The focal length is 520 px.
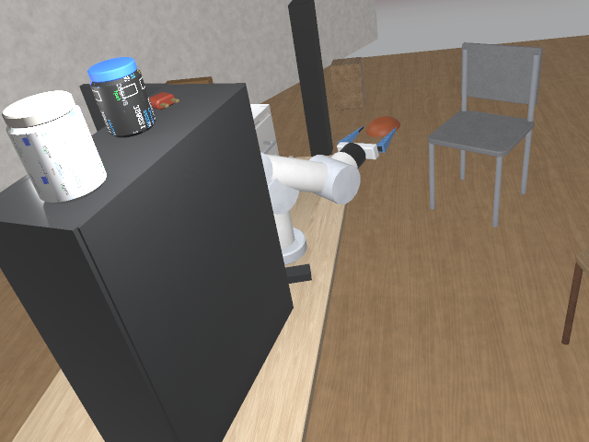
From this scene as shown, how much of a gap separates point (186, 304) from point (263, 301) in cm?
27.8

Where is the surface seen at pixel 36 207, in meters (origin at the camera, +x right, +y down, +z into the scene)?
(-0.324, -0.017, 0.658)

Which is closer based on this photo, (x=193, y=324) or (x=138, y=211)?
(x=138, y=211)

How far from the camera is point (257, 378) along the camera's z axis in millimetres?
1064

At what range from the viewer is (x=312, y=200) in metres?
1.60

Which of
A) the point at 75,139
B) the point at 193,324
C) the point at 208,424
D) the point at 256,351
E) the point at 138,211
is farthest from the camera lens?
the point at 256,351

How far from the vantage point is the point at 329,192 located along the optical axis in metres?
1.30

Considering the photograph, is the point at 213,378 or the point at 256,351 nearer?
the point at 213,378

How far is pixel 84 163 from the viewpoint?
641mm

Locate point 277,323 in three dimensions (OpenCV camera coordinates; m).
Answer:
(-0.037, 0.223, 1.142)

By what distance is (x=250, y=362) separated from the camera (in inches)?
40.85

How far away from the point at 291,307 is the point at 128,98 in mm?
623

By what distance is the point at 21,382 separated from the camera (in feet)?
8.06

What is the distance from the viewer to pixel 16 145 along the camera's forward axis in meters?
0.61

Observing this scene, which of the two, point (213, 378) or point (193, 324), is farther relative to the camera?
point (213, 378)

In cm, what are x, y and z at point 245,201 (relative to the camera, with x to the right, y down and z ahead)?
(-9.0, -3.6, 95.9)

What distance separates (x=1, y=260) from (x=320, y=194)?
0.80 meters

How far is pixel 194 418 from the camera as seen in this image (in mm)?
864

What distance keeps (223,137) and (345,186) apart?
1.677 ft

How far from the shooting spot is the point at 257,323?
1.05 m

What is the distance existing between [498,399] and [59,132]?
1.91 m

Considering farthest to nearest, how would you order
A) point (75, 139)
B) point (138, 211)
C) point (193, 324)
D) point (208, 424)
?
1. point (208, 424)
2. point (193, 324)
3. point (138, 211)
4. point (75, 139)

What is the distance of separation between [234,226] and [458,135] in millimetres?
2185
